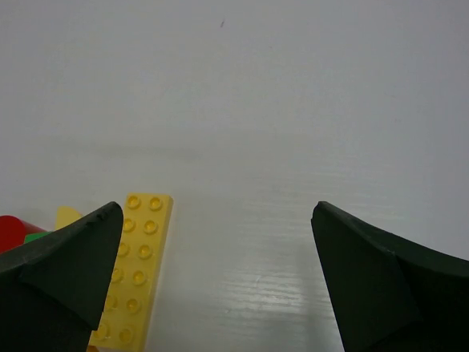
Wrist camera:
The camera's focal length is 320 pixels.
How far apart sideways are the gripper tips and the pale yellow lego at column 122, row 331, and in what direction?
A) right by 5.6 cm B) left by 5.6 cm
B)
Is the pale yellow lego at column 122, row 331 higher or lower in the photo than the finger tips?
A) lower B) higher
A)
